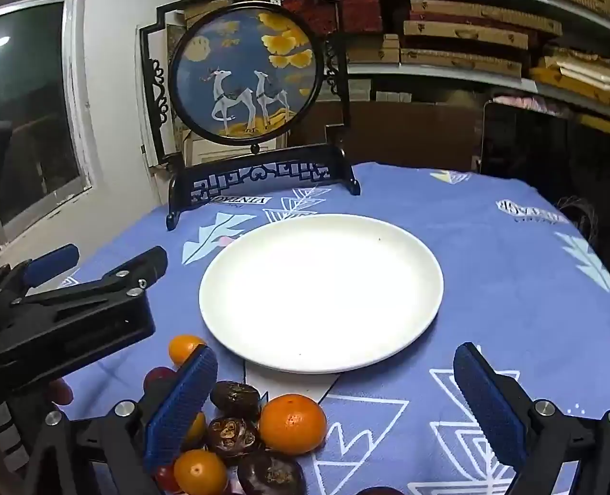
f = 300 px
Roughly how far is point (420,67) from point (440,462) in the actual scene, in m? approx. 1.29 metres
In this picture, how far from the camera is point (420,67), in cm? approx. 99 centimetres
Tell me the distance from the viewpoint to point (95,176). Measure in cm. approx. 113 centimetres
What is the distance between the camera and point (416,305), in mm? approx. 269 millimetres
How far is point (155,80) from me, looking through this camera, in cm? approx. 46 centimetres
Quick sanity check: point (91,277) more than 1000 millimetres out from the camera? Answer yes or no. no
